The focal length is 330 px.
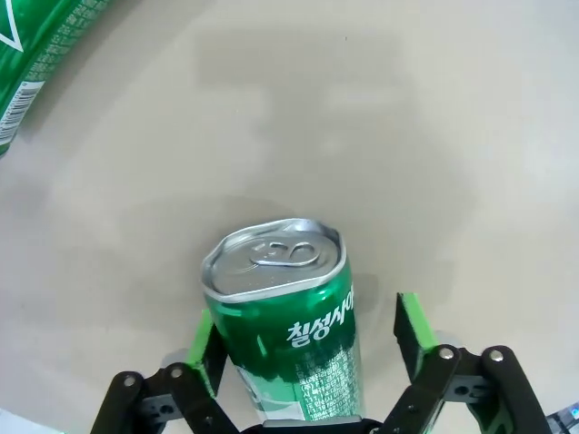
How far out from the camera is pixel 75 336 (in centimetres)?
15.0

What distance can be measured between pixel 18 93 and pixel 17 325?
15.1cm

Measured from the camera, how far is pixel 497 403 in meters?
0.07

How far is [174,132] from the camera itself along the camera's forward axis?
11.7 centimetres

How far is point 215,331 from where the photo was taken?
0.12 m

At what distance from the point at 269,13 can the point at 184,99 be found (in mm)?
45

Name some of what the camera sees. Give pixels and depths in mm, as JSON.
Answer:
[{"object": "green drink can", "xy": [289, 317], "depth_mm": 100}]

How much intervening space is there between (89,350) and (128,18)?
0.560 feet

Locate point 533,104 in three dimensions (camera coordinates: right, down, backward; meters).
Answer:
(0.117, -0.054, -0.121)

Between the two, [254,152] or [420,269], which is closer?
[254,152]

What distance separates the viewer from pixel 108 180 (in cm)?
12.1

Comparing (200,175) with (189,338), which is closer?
(200,175)

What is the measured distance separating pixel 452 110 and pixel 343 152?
2.01 inches

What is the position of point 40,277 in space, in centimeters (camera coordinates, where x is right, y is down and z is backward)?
(-13.0, 3.1, -13.5)

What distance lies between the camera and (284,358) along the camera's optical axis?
0.338ft

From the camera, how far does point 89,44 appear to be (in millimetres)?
100

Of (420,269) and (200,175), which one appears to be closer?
(200,175)

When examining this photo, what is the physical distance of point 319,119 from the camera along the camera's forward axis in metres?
0.12
